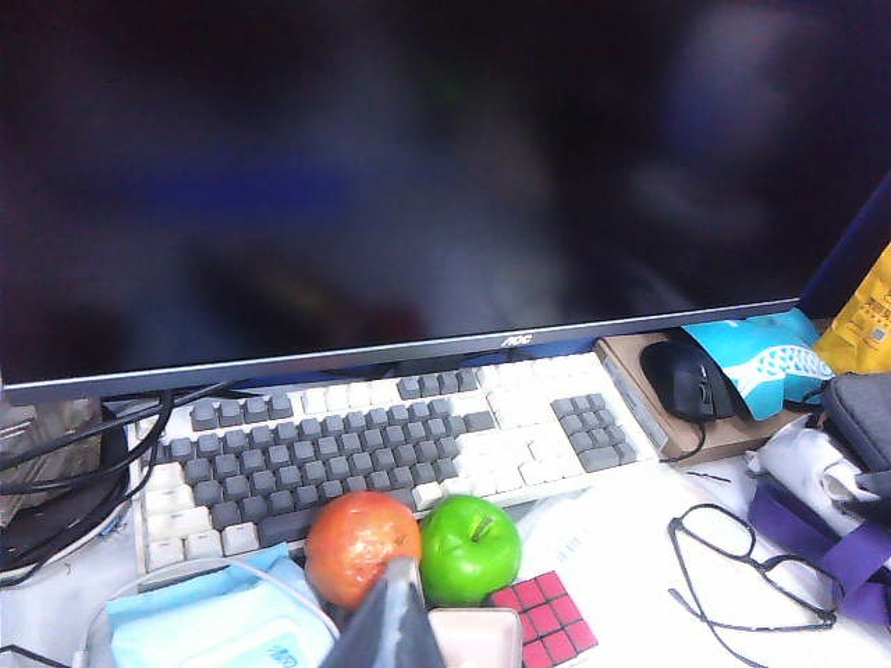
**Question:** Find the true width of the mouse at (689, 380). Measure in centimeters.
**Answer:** Around 7.7 centimeters, I'd say.

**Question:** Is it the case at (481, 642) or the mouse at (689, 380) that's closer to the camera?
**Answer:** The case, it seems.

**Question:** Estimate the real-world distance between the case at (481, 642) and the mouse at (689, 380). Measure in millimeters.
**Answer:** Just about 389 millimeters.

